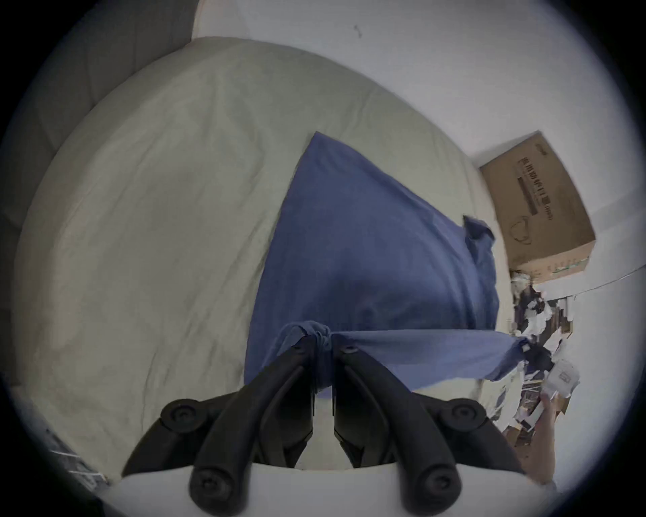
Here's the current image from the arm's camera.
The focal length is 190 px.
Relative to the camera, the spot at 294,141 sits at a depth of 25.2cm.
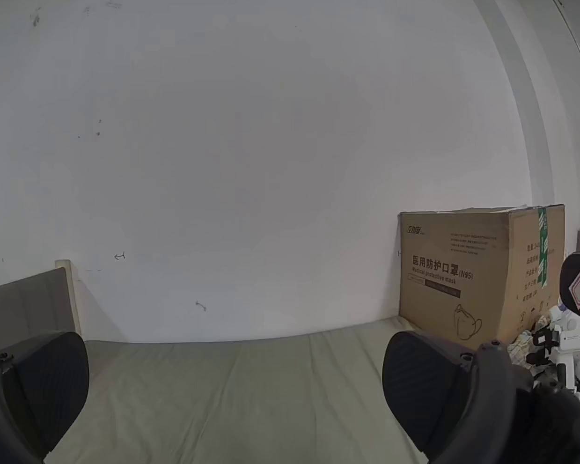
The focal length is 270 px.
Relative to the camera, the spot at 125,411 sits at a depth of 52.9cm.
